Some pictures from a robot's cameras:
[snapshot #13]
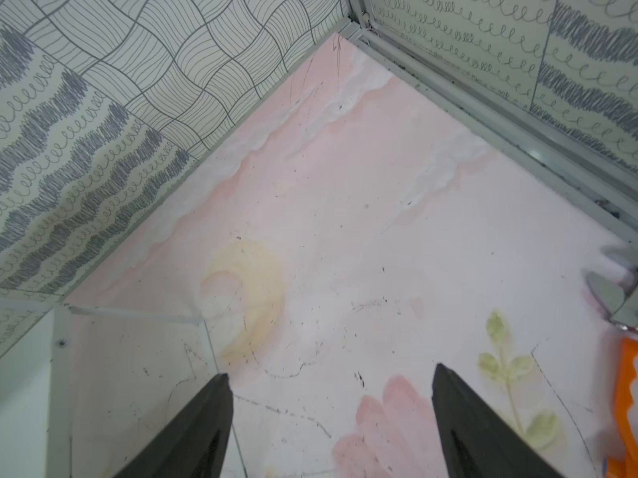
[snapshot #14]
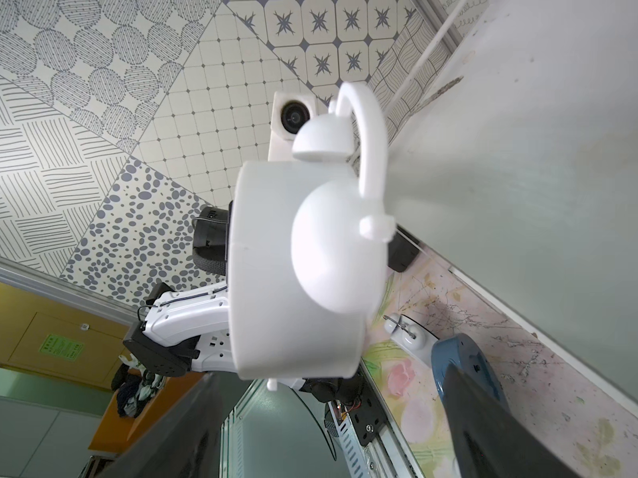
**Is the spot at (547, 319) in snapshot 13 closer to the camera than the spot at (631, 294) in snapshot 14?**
No.

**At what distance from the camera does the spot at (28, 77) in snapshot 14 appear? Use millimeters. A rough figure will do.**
501 millimeters.

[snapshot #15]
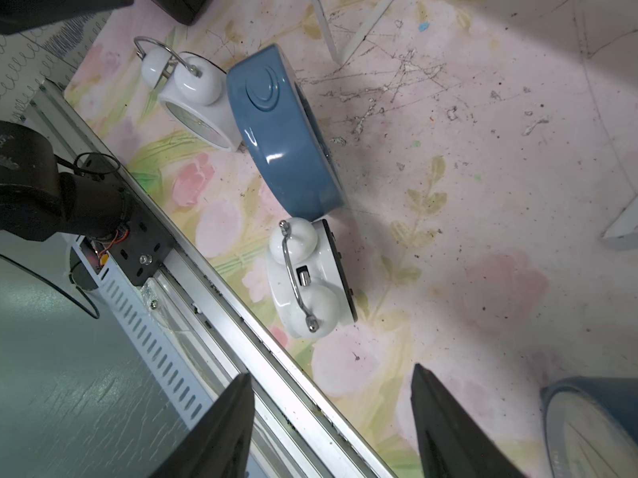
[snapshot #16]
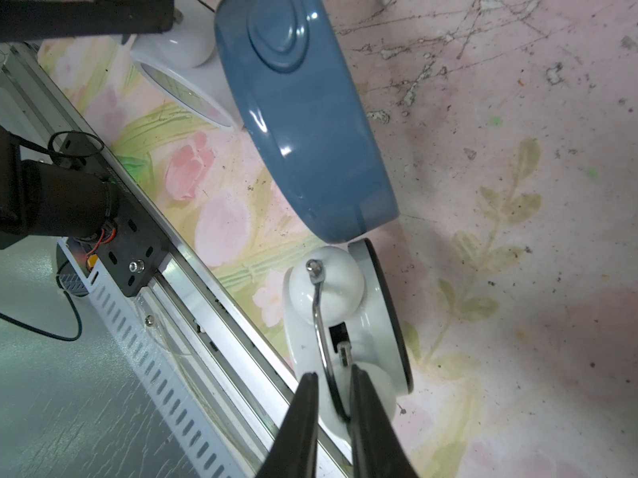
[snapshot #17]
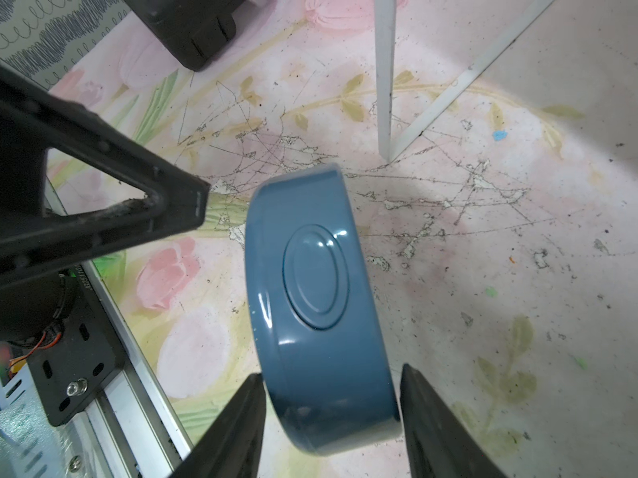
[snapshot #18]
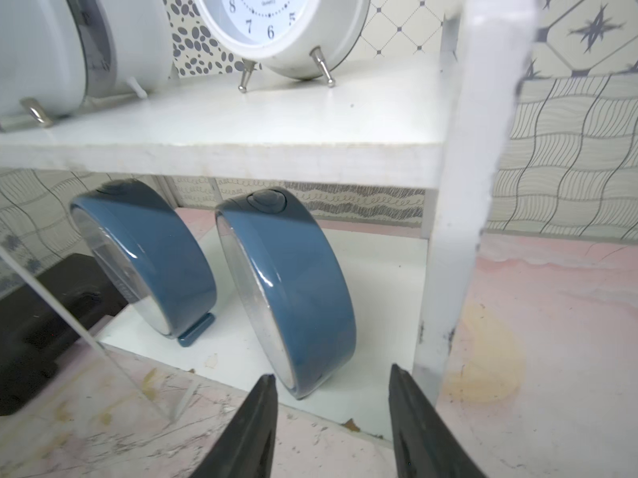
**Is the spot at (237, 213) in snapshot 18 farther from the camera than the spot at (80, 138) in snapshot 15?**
No.

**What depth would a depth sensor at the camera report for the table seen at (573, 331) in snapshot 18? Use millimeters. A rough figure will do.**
363 millimeters.

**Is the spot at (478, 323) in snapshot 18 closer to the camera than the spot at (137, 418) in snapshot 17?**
No.

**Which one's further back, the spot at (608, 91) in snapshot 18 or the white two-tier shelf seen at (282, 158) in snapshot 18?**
The spot at (608, 91) in snapshot 18.

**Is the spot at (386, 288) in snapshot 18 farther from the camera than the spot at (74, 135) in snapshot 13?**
No.

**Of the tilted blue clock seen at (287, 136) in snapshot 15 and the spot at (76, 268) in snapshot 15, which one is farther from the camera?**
The spot at (76, 268) in snapshot 15.

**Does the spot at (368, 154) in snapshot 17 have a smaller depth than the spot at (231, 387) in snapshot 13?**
Yes.

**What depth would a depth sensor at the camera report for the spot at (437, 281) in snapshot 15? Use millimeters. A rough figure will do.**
230 millimeters.

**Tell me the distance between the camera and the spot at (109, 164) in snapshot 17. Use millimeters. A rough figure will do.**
81 millimeters.

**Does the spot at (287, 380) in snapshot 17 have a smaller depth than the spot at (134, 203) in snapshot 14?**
Yes.

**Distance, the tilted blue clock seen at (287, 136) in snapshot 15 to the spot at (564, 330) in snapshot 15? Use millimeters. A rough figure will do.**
242 millimeters.

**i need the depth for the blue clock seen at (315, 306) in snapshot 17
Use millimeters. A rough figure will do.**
81 millimeters.

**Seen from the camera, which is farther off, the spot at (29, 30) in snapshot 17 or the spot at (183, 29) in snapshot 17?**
The spot at (29, 30) in snapshot 17.

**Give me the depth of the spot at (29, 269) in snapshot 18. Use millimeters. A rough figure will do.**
561 millimeters.

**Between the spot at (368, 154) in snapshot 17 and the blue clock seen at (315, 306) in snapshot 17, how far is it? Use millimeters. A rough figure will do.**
176 millimeters.

